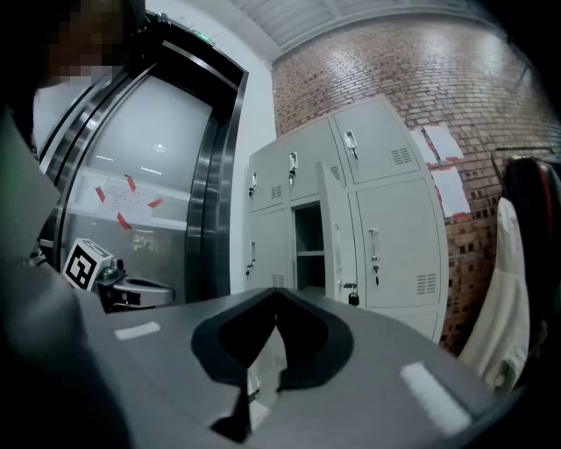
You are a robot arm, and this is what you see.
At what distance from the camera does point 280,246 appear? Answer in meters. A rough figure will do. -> Roughly 0.61 m.
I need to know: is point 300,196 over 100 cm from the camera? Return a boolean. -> False
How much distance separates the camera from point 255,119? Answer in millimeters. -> Somewhere near 1107 mm.
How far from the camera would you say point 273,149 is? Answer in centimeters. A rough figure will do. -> It's roughly 75 cm from the lens.
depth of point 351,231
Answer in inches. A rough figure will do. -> Estimated at 16 in.
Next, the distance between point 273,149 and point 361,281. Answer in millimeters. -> Close to 809 mm.
